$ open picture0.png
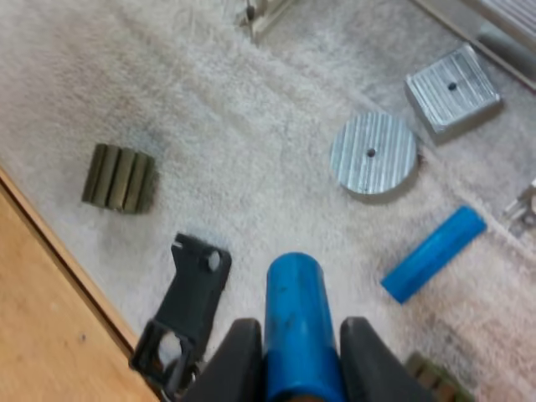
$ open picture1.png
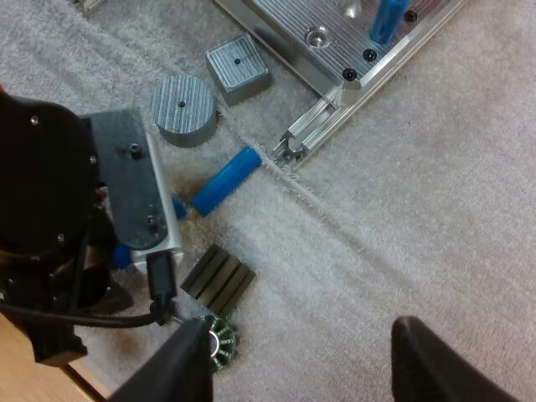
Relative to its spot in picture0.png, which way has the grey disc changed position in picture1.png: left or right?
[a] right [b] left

b

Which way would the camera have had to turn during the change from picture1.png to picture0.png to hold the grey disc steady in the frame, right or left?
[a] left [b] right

b

